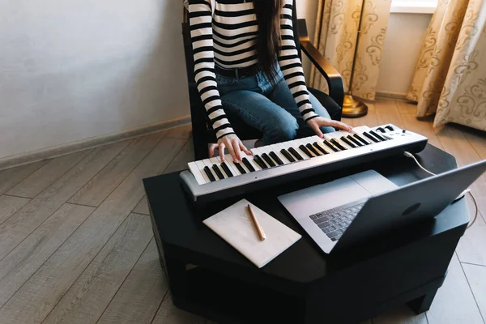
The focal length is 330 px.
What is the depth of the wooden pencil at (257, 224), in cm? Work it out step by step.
Edge pixels: (248, 204), (263, 240)
Real size parallel to the image plane ≈ 9.2 cm
Size in the image = √((263 − 248)² + (240 − 204)²) = 39 px
Distance from the camera = focal length × real size ÷ size in the image = 330 × 9.2 ÷ 39 = 77.8 cm
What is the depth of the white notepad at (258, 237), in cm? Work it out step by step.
Edge pixels: (203, 221), (301, 237)
Real size parallel to the image plane ≈ 22.9 cm
Size in the image = √((301 − 203)² + (237 − 221)²) = 99 px
Distance from the camera = focal length × real size ÷ size in the image = 330 × 22.9 ÷ 99 = 76.3 cm
